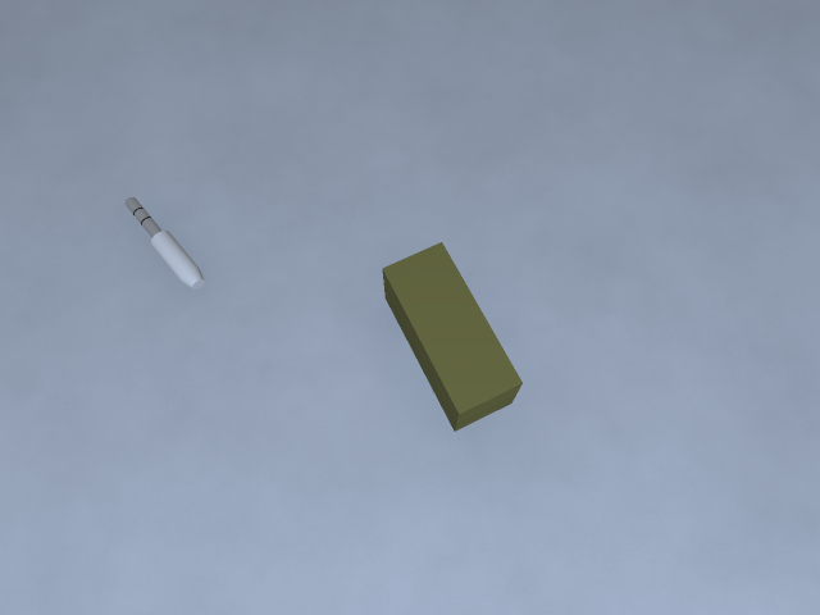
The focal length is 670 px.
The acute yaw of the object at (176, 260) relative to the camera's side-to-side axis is 49 degrees.
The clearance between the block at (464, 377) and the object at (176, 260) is 9 centimeters.
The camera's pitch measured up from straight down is 22 degrees.
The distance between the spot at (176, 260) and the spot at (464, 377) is 16 centimeters.
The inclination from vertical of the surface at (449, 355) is 90 degrees.
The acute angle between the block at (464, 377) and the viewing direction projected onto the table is 25 degrees.
